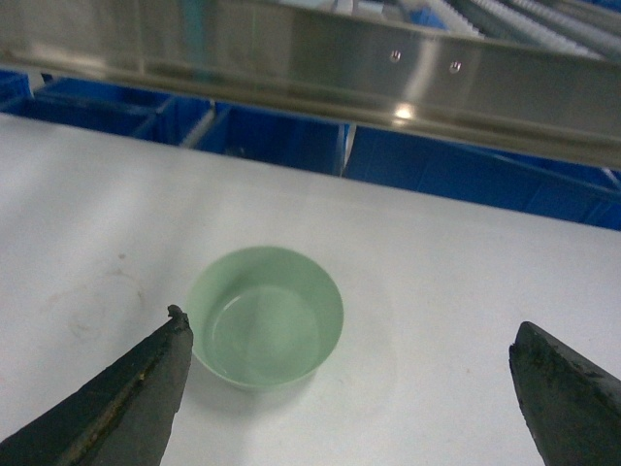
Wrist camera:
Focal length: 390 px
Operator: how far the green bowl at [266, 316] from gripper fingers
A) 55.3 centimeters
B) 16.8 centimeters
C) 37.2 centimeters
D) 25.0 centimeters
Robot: D
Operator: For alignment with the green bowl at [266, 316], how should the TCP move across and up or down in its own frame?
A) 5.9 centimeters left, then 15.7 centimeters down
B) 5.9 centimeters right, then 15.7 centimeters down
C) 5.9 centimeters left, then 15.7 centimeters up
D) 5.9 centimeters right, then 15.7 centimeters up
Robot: A
